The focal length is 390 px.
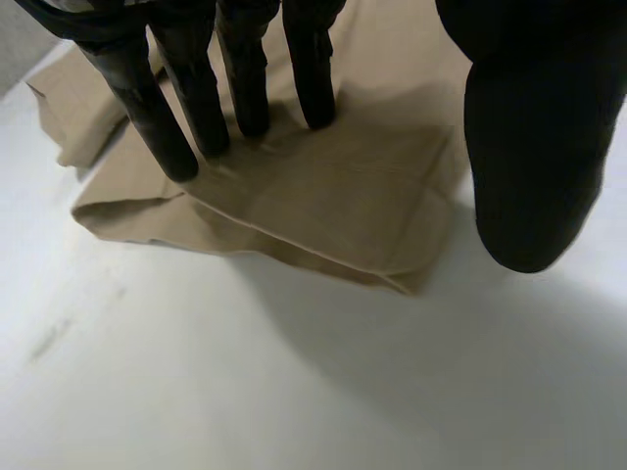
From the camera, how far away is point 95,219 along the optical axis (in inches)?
8.93

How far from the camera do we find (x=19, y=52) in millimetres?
572

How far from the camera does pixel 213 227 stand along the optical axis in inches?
7.54

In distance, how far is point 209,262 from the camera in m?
0.181
